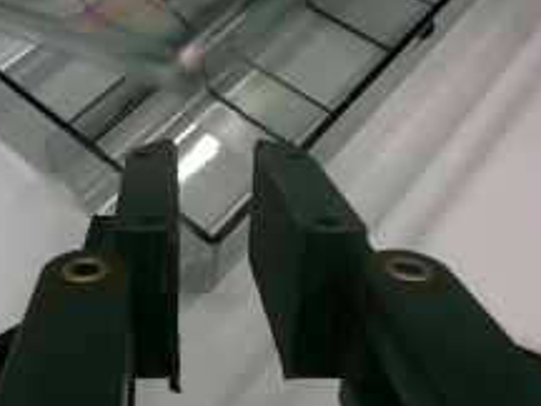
Looking at point (251,392) and point (339,154), the one further back is point (339,154).
Looking at point (184,289) and point (457,304), the one further back is point (184,289).
Looking at point (427,266) and point (407,131), the one further back is point (407,131).
The depth at point (539,307) is seventeen centimetres.
In the real scene, point (184,289) and point (539,307) are separated by ten centimetres, point to point.
A straight line from point (251,392) to point (457,304) would be nine centimetres long.
The distance separating point (339,154) and point (427,266) is roughly eleven centimetres.
